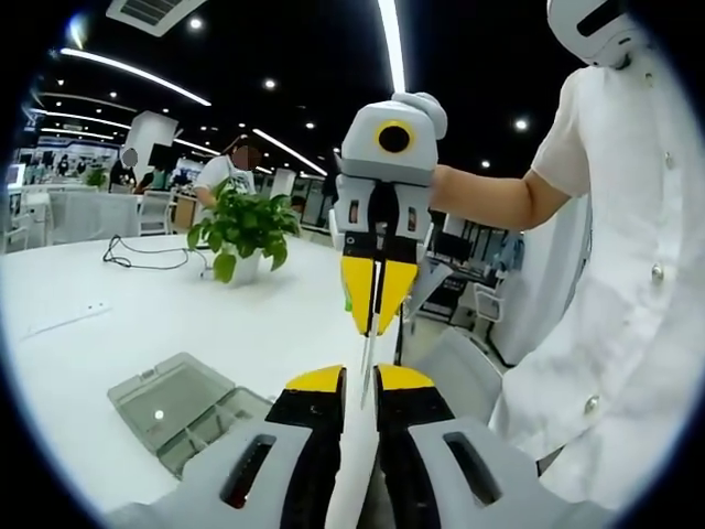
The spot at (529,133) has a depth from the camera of 7.4 feet.
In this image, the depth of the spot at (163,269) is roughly 1.8 feet.
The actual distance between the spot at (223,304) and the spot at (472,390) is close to 1.8 feet.
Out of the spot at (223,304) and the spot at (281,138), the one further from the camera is the spot at (281,138).
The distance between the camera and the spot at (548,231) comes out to 5.8 feet.
